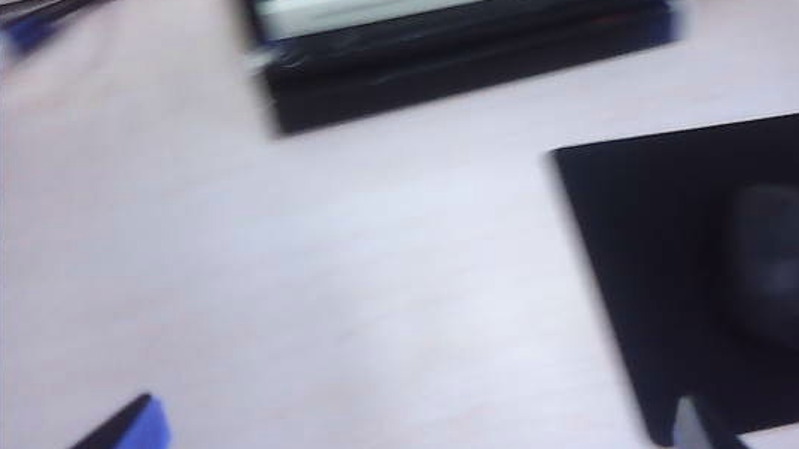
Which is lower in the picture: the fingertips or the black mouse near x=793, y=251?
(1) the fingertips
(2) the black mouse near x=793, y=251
1
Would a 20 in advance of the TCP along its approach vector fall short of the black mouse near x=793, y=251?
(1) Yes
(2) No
2
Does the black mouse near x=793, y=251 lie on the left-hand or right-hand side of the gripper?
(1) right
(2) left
1
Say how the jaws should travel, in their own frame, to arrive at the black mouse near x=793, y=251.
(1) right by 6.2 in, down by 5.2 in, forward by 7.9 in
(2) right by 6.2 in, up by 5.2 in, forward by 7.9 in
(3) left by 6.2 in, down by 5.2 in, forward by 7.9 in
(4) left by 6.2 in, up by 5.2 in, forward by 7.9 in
1
